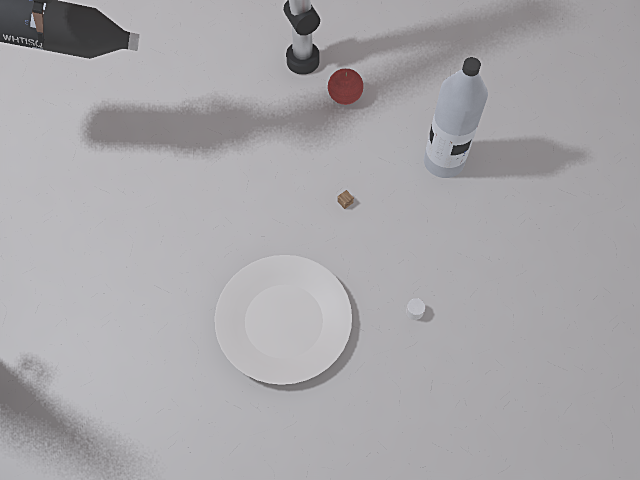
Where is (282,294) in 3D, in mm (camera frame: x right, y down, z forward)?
(-73, 106, 1391)

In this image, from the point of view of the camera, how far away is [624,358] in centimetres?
134.1

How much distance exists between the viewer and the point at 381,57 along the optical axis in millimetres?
1663

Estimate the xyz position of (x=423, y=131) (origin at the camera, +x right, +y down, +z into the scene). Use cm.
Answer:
(22.7, -23.8, 157.0)

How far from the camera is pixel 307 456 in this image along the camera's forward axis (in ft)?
4.128

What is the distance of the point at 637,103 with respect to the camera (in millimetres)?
1607

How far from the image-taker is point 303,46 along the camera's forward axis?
5.165ft

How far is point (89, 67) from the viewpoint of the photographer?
5.398ft

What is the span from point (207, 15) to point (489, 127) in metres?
0.721

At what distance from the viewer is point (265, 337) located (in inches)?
53.22

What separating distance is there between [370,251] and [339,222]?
90 millimetres

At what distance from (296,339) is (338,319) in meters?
0.088

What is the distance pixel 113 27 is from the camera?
125.0cm

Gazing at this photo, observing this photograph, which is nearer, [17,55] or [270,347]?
[270,347]

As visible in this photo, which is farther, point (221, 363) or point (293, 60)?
point (293, 60)

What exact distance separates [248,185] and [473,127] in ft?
1.561
